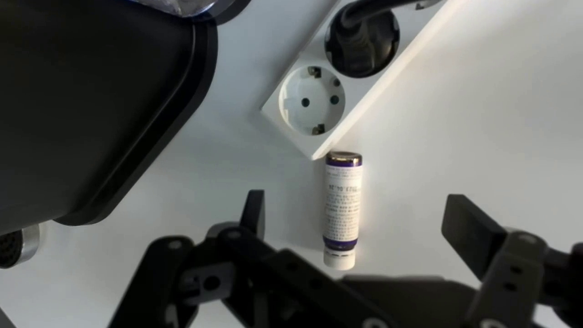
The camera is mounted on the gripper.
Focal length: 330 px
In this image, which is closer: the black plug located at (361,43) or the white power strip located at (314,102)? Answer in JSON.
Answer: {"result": "black plug"}
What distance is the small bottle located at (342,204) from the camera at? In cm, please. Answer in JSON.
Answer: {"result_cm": 21.4}
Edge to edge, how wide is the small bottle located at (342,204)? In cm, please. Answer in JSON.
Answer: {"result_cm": 2.3}
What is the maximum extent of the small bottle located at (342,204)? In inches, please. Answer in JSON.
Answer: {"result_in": 3.1}
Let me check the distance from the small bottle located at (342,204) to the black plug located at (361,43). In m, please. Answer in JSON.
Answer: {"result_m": 0.102}
